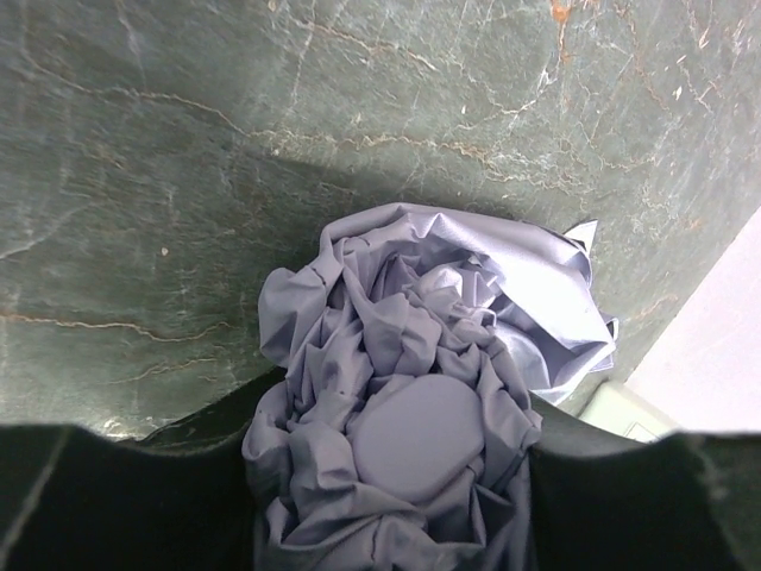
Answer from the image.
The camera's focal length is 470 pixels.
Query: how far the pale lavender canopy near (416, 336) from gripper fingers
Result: 0.050 m
